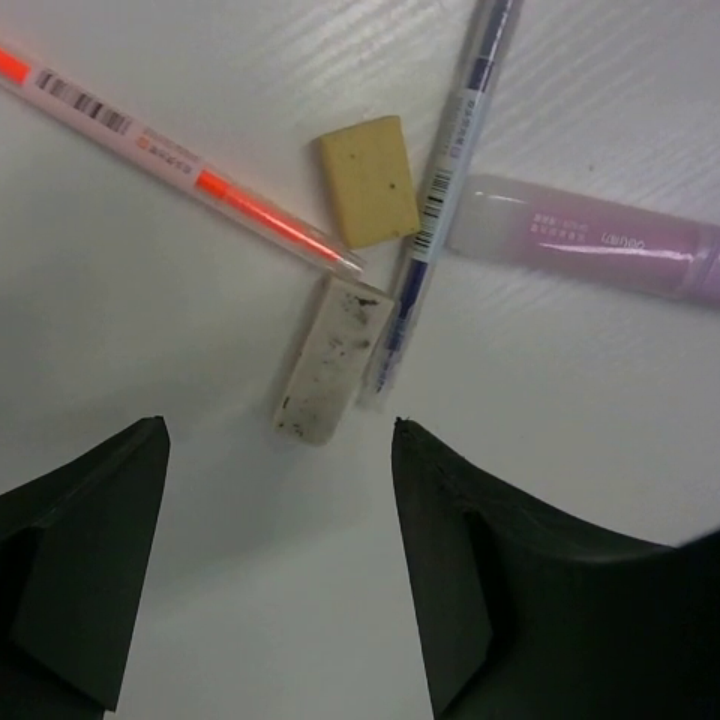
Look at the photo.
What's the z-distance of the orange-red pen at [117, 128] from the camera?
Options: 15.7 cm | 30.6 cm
15.7 cm
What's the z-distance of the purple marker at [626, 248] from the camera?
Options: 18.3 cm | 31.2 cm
18.3 cm
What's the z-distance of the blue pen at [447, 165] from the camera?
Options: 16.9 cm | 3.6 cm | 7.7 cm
16.9 cm
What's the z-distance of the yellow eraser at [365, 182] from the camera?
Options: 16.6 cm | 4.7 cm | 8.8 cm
16.6 cm
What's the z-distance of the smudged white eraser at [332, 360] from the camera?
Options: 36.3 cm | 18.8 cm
18.8 cm
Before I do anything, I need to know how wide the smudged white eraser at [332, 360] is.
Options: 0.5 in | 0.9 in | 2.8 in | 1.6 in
0.9 in
